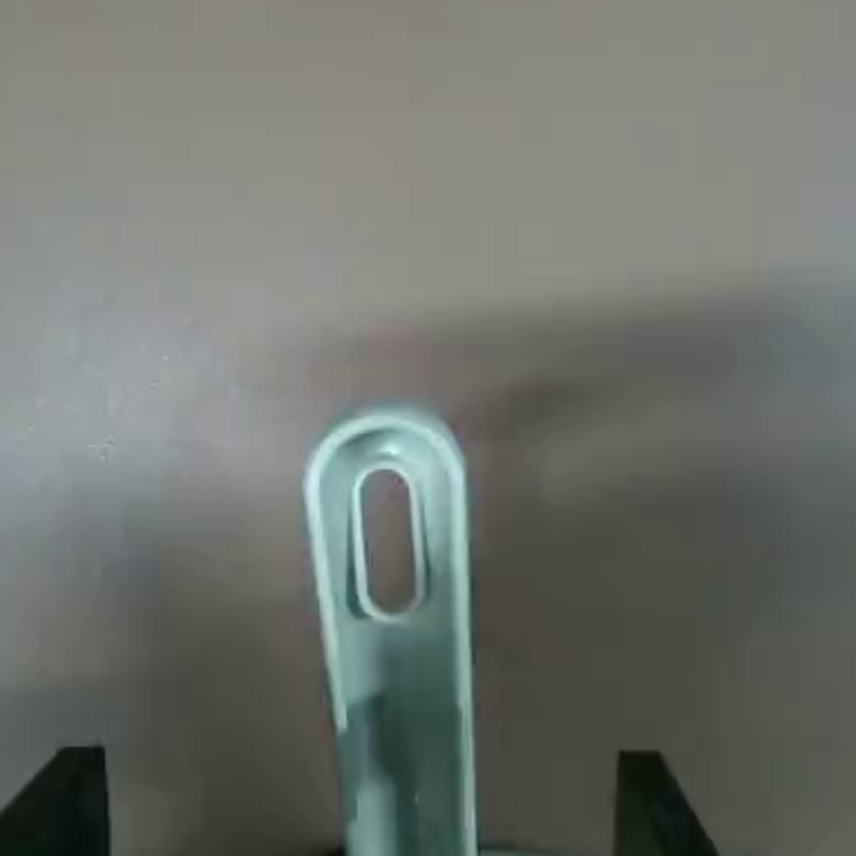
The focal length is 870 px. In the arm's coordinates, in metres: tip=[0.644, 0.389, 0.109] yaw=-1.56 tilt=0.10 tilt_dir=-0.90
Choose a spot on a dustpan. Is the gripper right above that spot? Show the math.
Dustpan: pixel (403, 671)
Where the gripper would land: (366, 699)
Gap right in the image ≈ 0.008 m
Gap up in the image ≈ 0.006 m
Image right, in the arm's axes = (cos(yaw), sin(yaw)) = (cos(-1.56), sin(-1.56)) = (0.011, -1.000)
Image up, in the arm's axes = (-sin(yaw), cos(yaw)) = (1.000, 0.011)
Move = gap right × image right + gap up × image up = 0.008 × (0.011, -1.000) + 0.006 × (1.000, 0.011) = (0.006, -0.008) m
New position = tip + move = (0.644, 0.389) + (0.006, -0.008) = (0.650, 0.381) m
Distance to move = √(0.006² + (-0.008)²) = 0.010 m
Lined up (within 0.02 m)? 0.010 < 0.02, so yes
